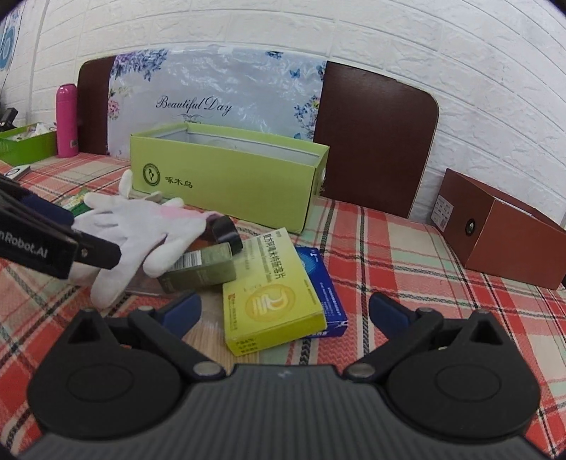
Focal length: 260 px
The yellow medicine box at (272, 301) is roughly 2.6 in across.
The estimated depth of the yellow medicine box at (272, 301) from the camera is 7.0 in.
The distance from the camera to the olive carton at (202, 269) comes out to 7.5 in.
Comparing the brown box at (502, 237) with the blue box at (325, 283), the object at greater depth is the brown box.
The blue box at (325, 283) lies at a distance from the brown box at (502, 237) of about 11.1 in.
